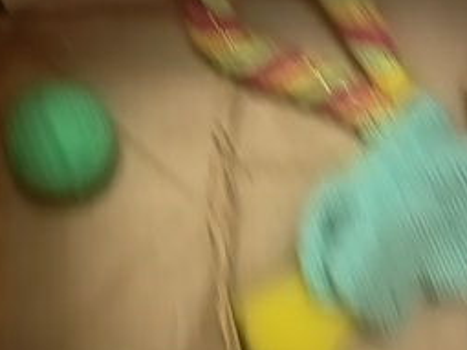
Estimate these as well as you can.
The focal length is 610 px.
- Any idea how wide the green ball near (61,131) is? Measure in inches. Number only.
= 1.5
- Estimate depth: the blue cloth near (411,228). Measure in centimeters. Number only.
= 19.2
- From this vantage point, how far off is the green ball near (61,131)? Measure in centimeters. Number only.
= 20.9
